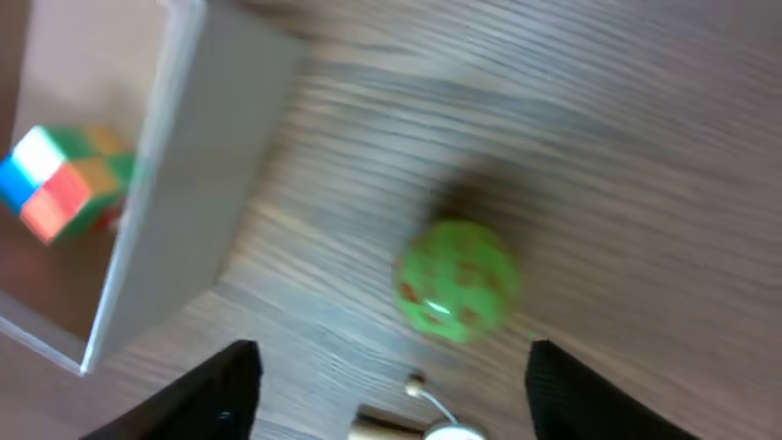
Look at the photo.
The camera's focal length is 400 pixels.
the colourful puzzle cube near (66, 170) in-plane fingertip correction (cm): left by 18.7; up by 0.2
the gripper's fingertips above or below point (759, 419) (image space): above
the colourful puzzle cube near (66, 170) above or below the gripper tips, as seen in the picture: above
